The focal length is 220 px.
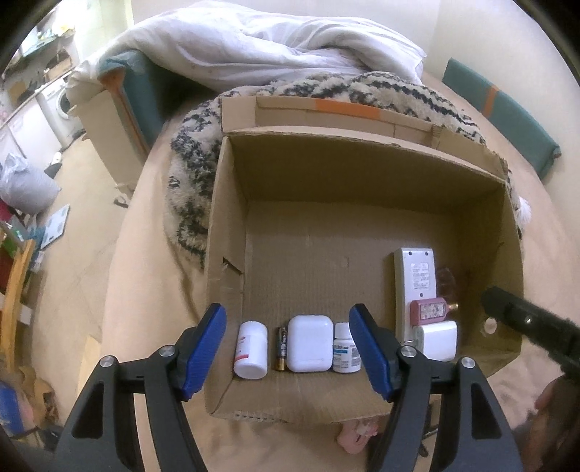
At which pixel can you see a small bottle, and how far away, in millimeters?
[346,350], 182 millimeters

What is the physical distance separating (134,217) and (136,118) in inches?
9.08

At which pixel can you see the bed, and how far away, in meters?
[163,276], 0.229 meters

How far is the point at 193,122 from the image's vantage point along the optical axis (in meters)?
0.276

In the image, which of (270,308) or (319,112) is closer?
(270,308)

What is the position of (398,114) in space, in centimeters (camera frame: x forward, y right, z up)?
(27.7, 17.5, 20.8)

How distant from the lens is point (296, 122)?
0.288 m

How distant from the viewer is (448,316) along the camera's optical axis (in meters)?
0.209

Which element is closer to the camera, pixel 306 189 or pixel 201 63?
pixel 306 189

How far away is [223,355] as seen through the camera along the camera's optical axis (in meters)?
0.138

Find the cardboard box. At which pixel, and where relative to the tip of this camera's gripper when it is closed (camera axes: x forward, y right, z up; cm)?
[224, 224], offset (1.7, -4.3, 5.0)

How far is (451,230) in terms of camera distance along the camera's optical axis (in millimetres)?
241

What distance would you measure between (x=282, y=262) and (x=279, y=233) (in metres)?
0.031

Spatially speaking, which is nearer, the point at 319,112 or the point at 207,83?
the point at 319,112

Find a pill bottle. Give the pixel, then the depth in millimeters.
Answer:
(250, 350), 163 millimeters

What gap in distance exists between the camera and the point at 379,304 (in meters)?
0.216

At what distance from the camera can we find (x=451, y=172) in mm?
158

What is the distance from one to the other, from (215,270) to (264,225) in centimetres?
11.4

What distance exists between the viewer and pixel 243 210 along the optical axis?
0.215 m

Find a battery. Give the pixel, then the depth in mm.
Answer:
[281,348], 191 mm

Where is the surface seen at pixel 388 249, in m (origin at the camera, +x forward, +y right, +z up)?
(0.232, 0.112, -0.003)

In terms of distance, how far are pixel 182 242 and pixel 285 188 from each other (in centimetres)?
12.5

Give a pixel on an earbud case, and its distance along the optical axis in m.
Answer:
[310,343], 0.186 m
